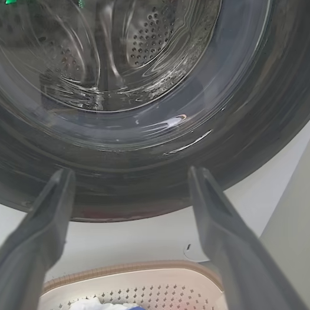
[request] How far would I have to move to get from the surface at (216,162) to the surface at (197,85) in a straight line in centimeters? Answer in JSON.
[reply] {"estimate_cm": 10.6}
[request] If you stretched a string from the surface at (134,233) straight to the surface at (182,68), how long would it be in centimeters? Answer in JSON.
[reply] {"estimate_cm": 26.9}
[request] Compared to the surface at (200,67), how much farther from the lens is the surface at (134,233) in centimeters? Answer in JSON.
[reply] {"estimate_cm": 8.8}
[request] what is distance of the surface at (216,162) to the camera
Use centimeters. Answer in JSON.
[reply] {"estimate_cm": 37.2}
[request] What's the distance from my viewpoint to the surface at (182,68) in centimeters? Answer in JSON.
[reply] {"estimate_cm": 39.0}
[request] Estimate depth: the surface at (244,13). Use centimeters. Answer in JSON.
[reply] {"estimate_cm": 33.7}
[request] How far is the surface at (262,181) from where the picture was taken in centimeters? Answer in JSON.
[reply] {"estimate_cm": 48.5}
